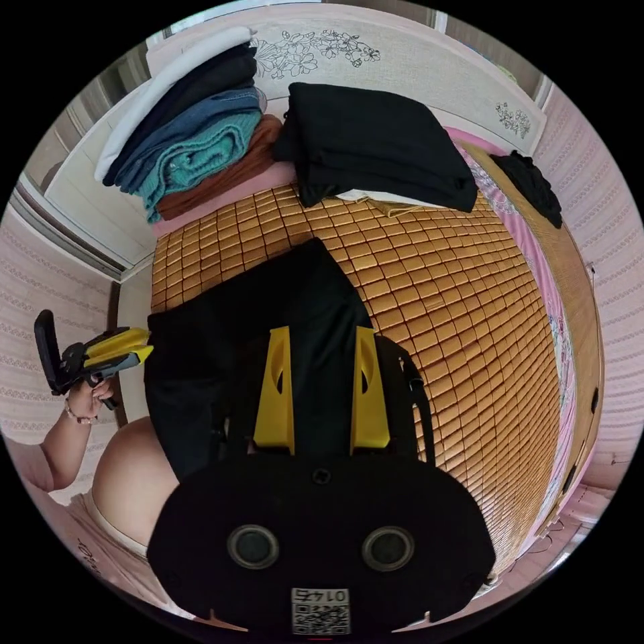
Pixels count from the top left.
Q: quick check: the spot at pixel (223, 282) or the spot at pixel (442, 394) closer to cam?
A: The spot at pixel (442, 394).
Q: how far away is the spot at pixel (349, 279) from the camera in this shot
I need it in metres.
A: Approx. 0.213 m.
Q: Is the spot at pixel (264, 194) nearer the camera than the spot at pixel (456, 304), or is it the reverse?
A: The spot at pixel (456, 304).
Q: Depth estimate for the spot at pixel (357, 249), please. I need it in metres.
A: Approx. 0.223 m.
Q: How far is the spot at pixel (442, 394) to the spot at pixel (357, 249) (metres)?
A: Approx. 0.205 m.
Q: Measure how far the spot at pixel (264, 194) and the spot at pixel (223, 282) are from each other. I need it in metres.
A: Approx. 0.162 m.
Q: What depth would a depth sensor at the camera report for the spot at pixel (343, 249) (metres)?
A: Approx. 0.223 m.
